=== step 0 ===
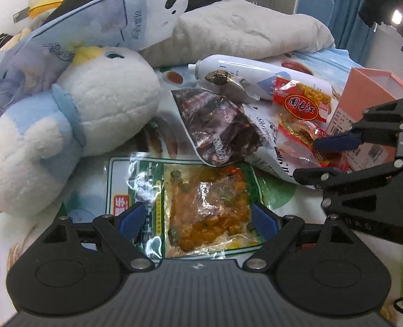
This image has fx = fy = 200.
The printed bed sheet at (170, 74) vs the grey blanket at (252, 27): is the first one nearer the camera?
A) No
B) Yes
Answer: B
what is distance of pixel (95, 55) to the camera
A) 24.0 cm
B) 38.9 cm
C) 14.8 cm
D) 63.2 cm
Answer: C
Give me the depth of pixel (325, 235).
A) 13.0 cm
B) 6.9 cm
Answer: B
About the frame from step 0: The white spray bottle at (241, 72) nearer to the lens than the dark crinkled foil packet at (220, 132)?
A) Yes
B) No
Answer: B
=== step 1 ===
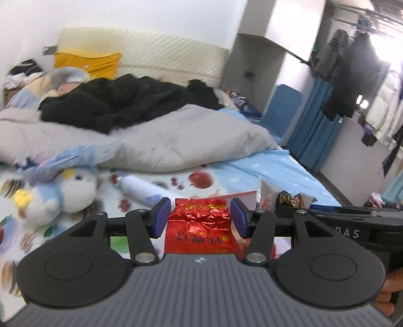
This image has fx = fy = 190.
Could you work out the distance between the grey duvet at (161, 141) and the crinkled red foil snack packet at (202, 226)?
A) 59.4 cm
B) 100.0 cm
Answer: A
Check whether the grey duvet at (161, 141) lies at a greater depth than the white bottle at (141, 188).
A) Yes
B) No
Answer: A
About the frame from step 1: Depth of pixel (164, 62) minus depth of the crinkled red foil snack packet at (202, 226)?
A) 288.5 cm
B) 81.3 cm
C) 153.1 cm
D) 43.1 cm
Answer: C
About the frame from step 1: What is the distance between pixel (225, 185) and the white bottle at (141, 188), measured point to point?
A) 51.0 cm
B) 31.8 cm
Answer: B
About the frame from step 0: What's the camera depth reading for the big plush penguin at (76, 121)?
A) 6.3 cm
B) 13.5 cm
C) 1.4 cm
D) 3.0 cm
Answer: B
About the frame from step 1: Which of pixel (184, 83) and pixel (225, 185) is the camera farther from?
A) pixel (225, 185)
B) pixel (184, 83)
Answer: B
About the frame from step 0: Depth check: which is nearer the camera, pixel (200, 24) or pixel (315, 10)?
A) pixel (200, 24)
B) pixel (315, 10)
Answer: A
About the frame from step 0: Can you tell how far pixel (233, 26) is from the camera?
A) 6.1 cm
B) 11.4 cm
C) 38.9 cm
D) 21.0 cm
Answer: C
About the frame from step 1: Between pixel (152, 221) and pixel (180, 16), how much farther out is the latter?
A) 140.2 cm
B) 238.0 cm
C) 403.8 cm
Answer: A
